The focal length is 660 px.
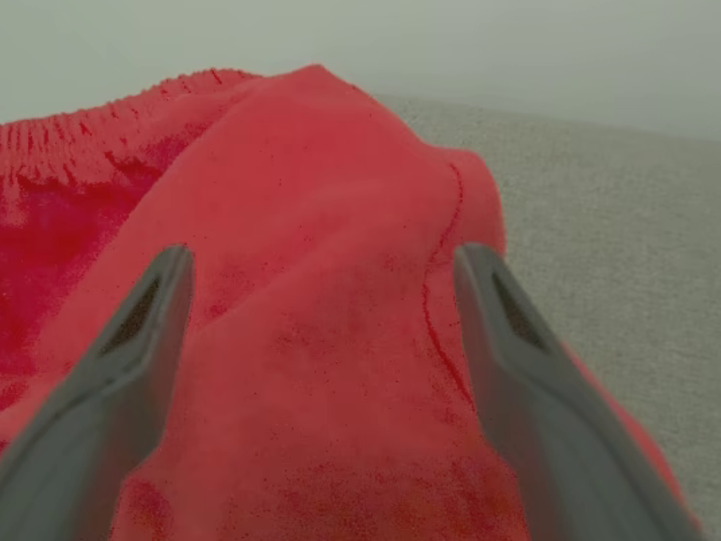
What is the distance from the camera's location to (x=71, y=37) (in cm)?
57.4

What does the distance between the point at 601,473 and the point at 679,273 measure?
0.656 ft

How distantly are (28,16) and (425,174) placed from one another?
587mm

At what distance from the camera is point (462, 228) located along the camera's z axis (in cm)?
12.8

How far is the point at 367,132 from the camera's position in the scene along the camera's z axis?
0.448 feet

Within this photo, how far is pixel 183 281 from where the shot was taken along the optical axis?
0.096 metres

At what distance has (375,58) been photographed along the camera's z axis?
0.490 m

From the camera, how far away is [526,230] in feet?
0.860

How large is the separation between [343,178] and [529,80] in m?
0.374

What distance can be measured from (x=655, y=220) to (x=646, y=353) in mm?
72

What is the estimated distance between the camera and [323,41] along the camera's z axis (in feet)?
1.620

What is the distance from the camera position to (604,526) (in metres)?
0.065

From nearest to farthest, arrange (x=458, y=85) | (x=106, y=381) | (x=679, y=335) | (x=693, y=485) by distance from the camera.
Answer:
(x=106, y=381) → (x=693, y=485) → (x=679, y=335) → (x=458, y=85)

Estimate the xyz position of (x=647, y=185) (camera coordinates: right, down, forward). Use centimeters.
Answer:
(12.3, -3.7, 28.6)

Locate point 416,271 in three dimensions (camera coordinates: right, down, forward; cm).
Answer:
(1.0, 0.0, 12.1)

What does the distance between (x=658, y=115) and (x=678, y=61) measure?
0.129 feet

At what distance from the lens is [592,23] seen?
423mm

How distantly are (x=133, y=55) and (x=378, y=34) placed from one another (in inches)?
9.24

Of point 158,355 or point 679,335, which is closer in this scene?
point 158,355

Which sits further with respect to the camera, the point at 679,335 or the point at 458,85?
the point at 458,85

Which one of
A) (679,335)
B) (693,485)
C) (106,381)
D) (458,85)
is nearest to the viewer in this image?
(106,381)

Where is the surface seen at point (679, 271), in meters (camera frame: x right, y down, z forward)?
(0.117, 0.000, 0.246)
